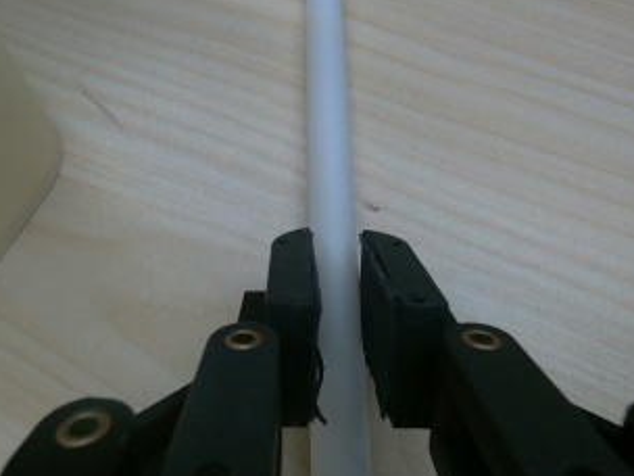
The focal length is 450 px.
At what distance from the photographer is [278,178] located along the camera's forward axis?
0.438ft

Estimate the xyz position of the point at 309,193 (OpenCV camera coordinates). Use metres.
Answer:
(-0.002, -0.012, 0.122)

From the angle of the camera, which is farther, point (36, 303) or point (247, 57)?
point (247, 57)

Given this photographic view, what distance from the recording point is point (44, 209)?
124 millimetres

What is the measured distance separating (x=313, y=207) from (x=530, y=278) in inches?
2.53

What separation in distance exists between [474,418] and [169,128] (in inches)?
4.62

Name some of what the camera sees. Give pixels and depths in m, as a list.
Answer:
- white stick [332, 184]: 0.112 m

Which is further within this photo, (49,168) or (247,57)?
(247,57)

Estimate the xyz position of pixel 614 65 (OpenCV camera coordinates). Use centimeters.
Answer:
(10.3, -6.0, 16.1)

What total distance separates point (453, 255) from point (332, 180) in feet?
0.136

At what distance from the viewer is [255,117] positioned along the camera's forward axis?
14.2cm

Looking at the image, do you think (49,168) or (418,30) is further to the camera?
(418,30)

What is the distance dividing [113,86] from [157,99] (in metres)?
0.016

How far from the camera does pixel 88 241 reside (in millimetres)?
121

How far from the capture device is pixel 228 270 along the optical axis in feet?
0.397

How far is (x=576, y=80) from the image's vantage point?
0.157 meters

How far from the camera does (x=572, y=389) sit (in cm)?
11.5

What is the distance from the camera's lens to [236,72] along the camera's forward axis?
0.488 ft
